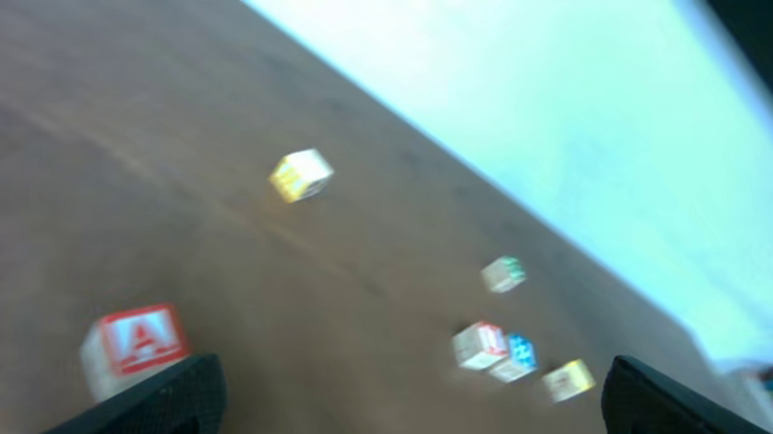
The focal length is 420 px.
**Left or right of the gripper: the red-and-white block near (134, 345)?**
left

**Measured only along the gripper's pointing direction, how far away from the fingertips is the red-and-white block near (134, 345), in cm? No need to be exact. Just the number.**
7

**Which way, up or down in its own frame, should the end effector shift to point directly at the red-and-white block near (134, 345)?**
down

